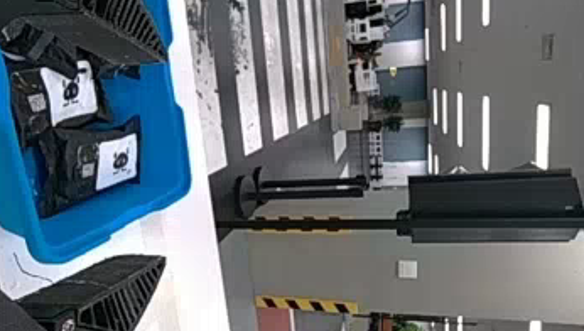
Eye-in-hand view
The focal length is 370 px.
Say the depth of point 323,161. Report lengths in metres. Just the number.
5.85
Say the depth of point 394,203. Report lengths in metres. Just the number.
2.82
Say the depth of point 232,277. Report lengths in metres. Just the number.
2.55
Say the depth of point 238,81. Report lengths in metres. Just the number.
2.75
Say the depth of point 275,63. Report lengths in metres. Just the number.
3.63
